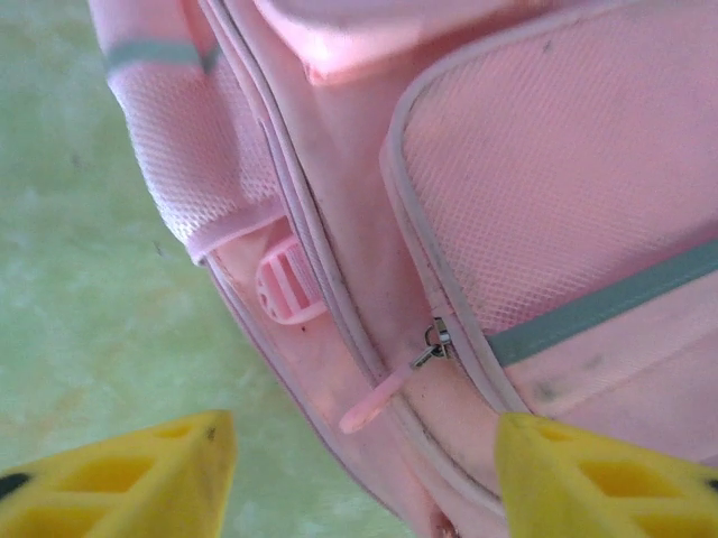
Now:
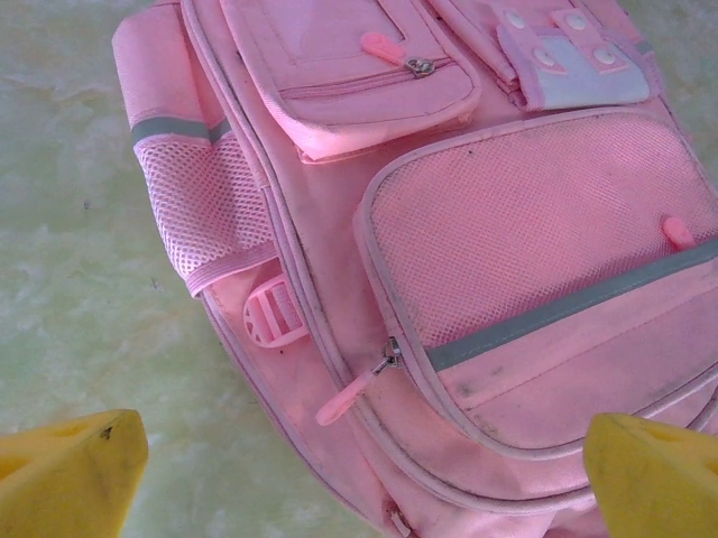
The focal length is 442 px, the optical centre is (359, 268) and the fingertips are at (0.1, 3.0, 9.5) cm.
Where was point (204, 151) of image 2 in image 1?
[196, 84]
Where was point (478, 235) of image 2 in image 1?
[560, 168]
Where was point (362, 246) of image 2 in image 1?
[393, 190]
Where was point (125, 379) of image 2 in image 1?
[134, 360]
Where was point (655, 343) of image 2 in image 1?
out of view
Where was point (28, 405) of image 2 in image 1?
[31, 391]
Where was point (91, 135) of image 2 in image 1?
[72, 75]
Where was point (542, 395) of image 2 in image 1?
[660, 396]
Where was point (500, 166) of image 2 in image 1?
[593, 64]
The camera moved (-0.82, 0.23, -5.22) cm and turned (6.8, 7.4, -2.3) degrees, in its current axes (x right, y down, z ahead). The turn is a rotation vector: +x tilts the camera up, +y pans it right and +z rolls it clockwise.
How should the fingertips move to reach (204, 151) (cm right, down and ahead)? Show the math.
In image 1: (196, 84)
Lens distortion: small
Corrected for the turn = (196, 84) rotated by (-6.8, -7.4, 2.3) degrees = (143, 127)
Shift in x = 143 - 204 = -61 px
Pixels from centre = 143 - 359 = -216 px
Depth = (focal length * move right - pixels from centre * move ahead) / shift = (442 * (-0.82) - (-216) * (-5.22)) / (-61) = (-362.44 - 1127.52) / (-61) = -1489.96 / (-61) = 24.4 cm
Right of the camera = (x - centre x) * depth / focal length = (204 - 359) * 24.4 / 442 = -8.6 cm
Down from the camera = (y - centre y) * depth / focal length = (151 - 268) * 24.4 / 442 = -6.5 cm
From the fingertips = (right, down, depth) - fingertips = (-8.6, -6.5, 24.4) - (0.1, 3.0, 9.5) = (-8.7, -9.5, 14.9) cm
Would the fingertips close on that exact spot? no
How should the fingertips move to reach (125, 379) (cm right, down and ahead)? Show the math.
In image 1: (134, 360)
Lens distortion: small
Corrected for the turn = (134, 360) rotated by (-6.8, -7.4, 2.3) degrees = (42, 415)
Shift in x = 42 - 125 = -83 px
Pixels from centre = 42 - 359 = -317 px
Depth = (focal length * move right - pixels from centre * move ahead) / shift = (442 * (-0.82) - (-317) * (-5.22)) / (-83) = (-362.44 - 1654.74) / (-83) = -2017.18 / (-83) = 24.3 cm
Right of the camera = (x - centre x) * depth / focal length = (125 - 359) * 24.3 / 442 = -12.9 cm
Down from the camera = (y - centre y) * depth / focal length = (379 - 268) * 24.3 / 442 = 6.1 cm
From the fingertips = (right, down, depth) - fingertips = (-12.9, 6.1, 24.3) - (0.1, 3.0, 9.5) = (-13.0, 3.1, 14.8) cm
Would the fingertips close on that exact spot? no
